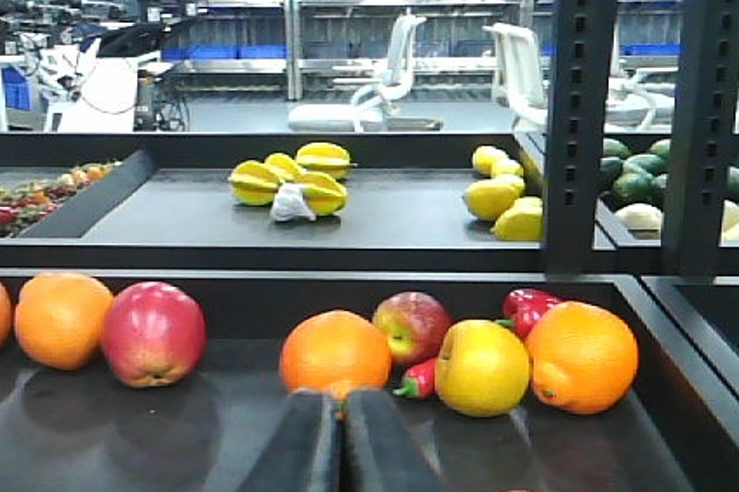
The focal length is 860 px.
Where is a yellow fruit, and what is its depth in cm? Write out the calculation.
Position in the image: (489, 197)
Edges: (472, 213), (504, 181)
Size in pixels = √((504 - 472)² + (213 - 181)²) = 45 px
Real size ≈ 6.9 cm
Distance = focal length · real size / size in pixels = 860 · 6.9 / 45 = 131.9 cm
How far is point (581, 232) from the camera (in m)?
0.90
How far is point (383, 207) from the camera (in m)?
1.43
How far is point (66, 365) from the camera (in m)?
0.83
